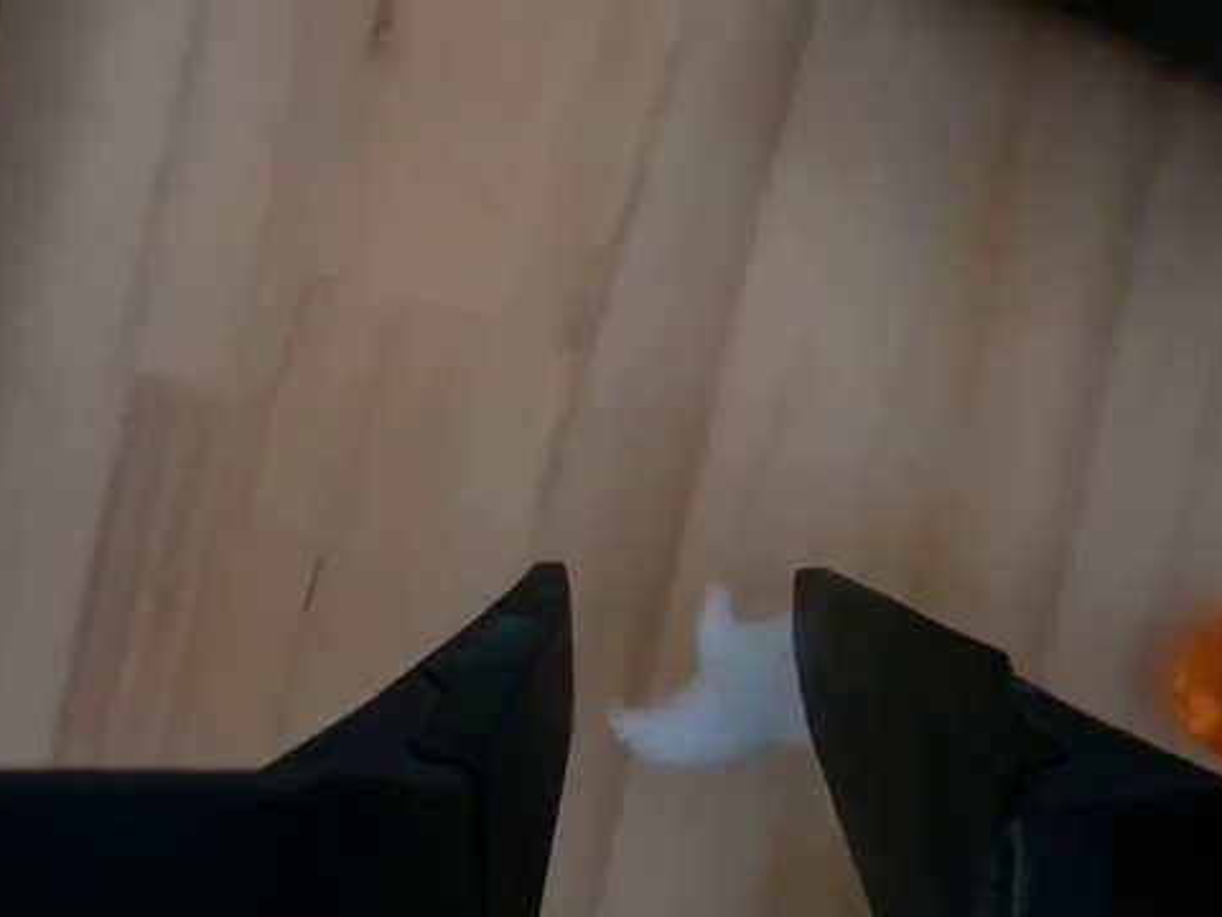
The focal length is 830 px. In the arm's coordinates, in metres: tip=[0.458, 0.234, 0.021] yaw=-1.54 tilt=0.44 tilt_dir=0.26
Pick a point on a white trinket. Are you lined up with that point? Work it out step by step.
White trinket: pixel (706, 709)
Spot straight below the gripper: (707, 601)
Offset right in the image ≈ 0.000 m
Offset up in the image ≈ -0.016 m
Image right, in the arm's axes = (cos(yaw), sin(yaw)) = (cos(-1.54), sin(-1.54)) = (0.031, -1.000)
Image up, in the arm's axes = (-sin(yaw), cos(yaw)) = (1.000, 0.031)
Move = offset right × image right + offset up × image up = 0.000 × (0.031, -1.000) + (-0.016) × (1.000, 0.031) = (-0.016, 0.000) m
New position = tip + move = (0.458, 0.234) + (-0.016, 0.000) = (0.442, 0.234) m
Length of the move = √((-0.016)² + 0.000²) = 0.016 m
Lined up (within 0.02 m)? 0.016 < 0.02, so yes
